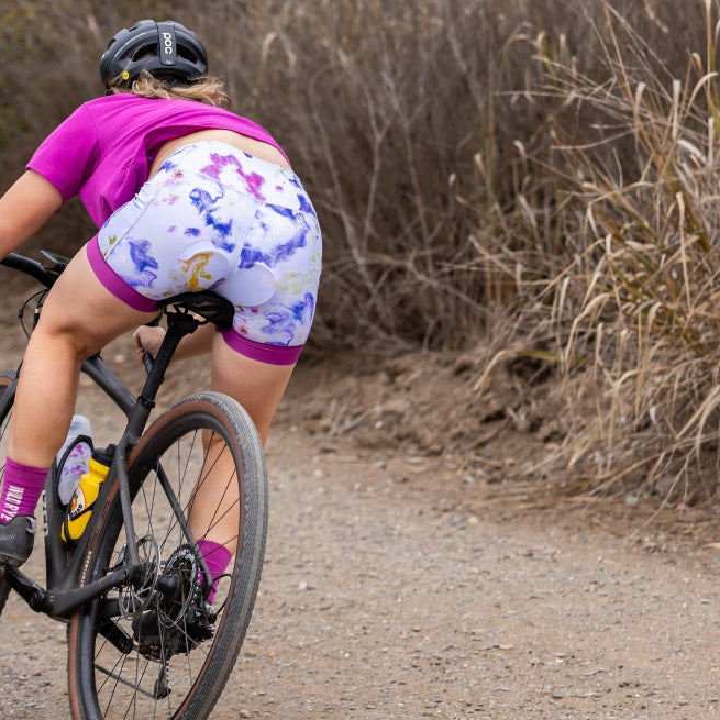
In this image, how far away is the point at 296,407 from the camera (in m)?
14.4

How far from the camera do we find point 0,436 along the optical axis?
8067 mm

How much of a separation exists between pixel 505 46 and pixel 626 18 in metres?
0.55

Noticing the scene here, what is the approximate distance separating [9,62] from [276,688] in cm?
1126

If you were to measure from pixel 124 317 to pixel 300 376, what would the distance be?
26.0 ft

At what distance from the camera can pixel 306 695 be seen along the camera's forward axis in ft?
27.3

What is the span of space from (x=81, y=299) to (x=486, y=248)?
6.71 meters

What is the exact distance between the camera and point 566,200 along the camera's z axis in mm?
12355

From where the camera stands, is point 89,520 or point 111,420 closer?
point 89,520

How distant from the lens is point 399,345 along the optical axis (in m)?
14.3

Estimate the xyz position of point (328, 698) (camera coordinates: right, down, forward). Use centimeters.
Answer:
(-9, 94, 825)

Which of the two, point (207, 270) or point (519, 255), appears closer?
point (207, 270)

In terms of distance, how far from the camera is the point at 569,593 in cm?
985

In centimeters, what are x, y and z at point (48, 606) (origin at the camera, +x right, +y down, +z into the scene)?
(-77, 61, 737)

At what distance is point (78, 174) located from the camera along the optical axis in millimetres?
7123

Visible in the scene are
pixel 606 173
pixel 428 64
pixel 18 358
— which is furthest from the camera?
pixel 18 358

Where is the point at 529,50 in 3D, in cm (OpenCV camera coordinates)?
(79, -145, 1388)

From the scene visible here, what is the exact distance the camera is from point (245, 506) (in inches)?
251

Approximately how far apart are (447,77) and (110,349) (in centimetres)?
349

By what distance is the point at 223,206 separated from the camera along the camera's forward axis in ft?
21.9

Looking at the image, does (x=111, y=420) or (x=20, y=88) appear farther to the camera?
(x=20, y=88)

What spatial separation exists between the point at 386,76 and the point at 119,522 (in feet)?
23.4

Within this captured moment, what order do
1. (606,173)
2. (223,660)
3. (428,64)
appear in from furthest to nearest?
1. (428,64)
2. (606,173)
3. (223,660)
